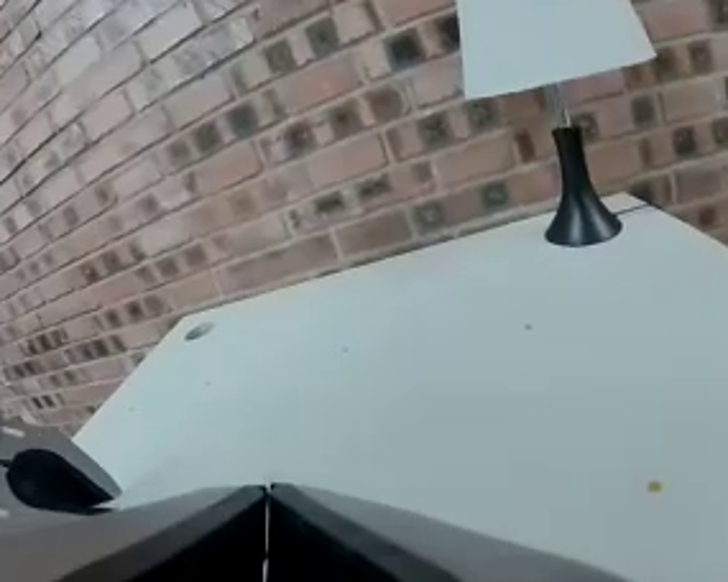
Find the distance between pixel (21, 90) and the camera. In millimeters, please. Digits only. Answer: 522
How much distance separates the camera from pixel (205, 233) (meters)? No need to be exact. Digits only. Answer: 0.64
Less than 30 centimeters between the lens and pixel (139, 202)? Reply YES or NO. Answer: NO
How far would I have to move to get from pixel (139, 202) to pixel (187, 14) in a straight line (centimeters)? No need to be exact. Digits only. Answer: 34
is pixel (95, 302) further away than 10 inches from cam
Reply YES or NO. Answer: YES
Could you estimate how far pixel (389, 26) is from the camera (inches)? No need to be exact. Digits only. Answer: 19
